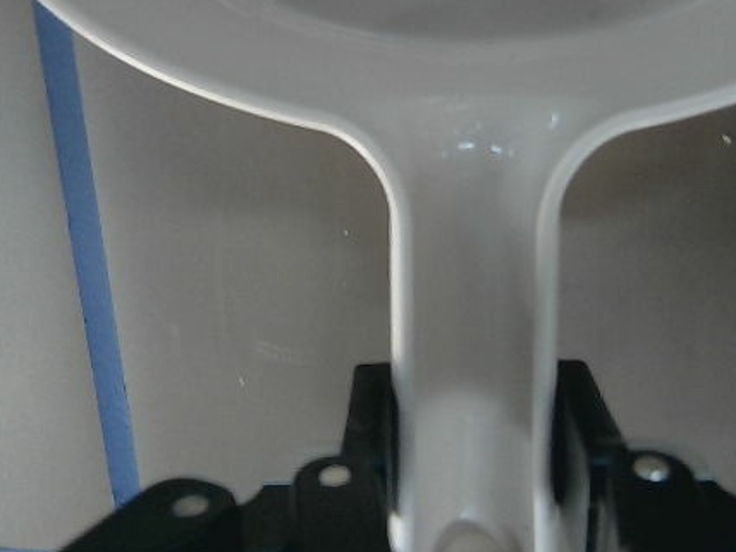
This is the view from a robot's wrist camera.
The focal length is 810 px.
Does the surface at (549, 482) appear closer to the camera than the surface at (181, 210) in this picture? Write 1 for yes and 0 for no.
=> 1
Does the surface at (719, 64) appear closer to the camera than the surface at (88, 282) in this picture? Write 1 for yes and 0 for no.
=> 1
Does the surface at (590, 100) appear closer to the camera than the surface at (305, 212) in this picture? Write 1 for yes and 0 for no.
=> 1
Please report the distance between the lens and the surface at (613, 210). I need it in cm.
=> Seen from the camera, the surface at (613, 210) lies at a depth of 21.0 centimetres.
